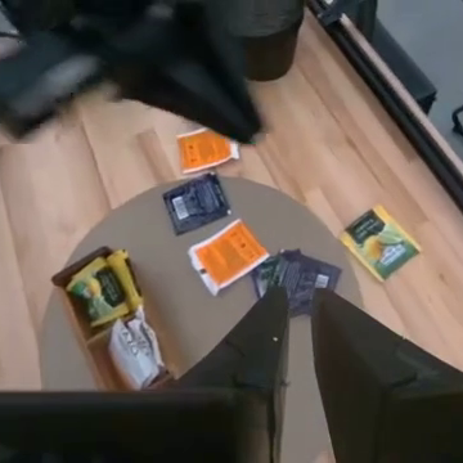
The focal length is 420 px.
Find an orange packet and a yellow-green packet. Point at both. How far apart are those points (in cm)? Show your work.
Orange packet: at (230, 252), depth ≈ 50.3 cm
Yellow-green packet: at (382, 245), depth ≈ 48.6 cm
Difference in the image plane ≈ 17.9 cm
Depth difference = 50.3 - 48.6 = 1.7 cm
Distance = √(difference in the image plane² + depth difference²) = √(17.9² + 1.7²) = 18.0 cm
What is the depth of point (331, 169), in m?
0.537
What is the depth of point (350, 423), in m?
0.077
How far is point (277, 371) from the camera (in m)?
0.065
